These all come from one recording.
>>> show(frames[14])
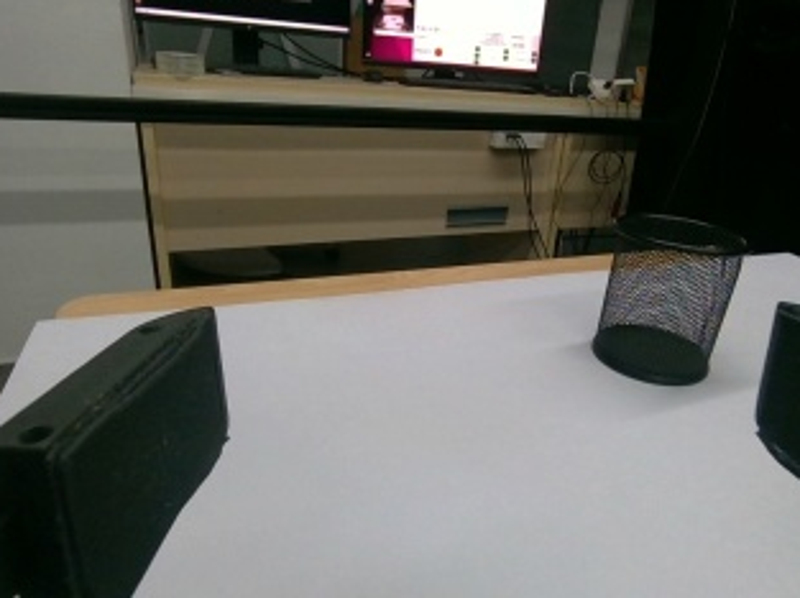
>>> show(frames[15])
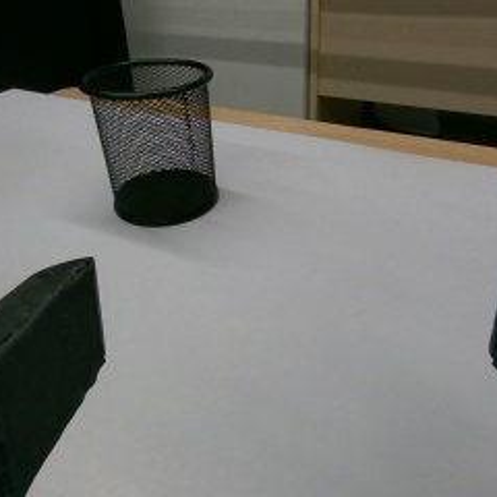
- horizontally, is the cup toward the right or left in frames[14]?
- Right.
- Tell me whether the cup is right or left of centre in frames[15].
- Left.
